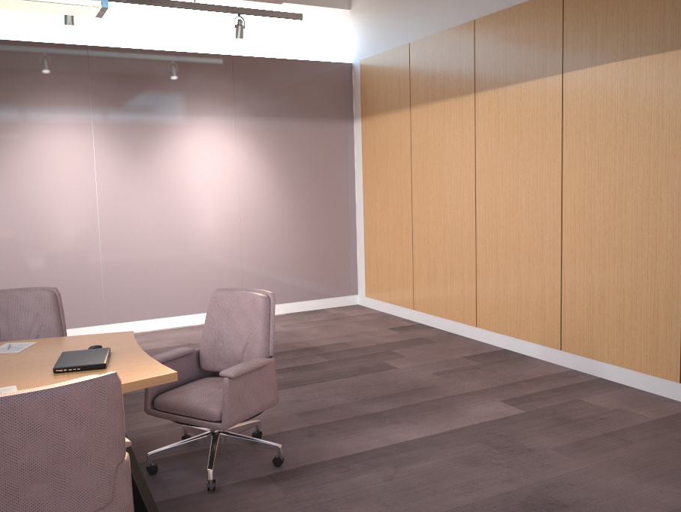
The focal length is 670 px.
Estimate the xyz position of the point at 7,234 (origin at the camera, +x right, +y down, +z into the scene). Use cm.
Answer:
(-332, -22, 663)

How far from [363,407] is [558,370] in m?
1.80

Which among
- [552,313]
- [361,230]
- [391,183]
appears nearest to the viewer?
[552,313]

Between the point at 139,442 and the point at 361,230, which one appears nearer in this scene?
the point at 139,442

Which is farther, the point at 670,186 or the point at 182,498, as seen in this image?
the point at 670,186

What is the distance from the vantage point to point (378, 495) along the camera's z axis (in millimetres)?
3362

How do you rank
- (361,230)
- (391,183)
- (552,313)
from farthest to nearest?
(361,230) > (391,183) > (552,313)

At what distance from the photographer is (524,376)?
530cm

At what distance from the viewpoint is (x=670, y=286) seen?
460 cm

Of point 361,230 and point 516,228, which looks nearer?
point 516,228

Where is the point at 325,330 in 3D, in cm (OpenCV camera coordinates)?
(-16, 80, 714)

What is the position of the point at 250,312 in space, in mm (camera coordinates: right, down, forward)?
(-521, 326, 3855)

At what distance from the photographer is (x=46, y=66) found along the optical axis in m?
6.66

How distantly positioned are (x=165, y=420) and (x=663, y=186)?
3.77m

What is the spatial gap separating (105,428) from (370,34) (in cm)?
651

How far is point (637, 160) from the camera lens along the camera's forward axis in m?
4.75

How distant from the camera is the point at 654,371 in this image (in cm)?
477

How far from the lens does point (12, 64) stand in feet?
21.4

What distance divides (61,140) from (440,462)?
5.13 m

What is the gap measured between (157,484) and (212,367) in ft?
2.37

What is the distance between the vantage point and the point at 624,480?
3442 mm

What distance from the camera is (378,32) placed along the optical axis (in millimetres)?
7676

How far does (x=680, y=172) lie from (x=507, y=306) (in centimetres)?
205
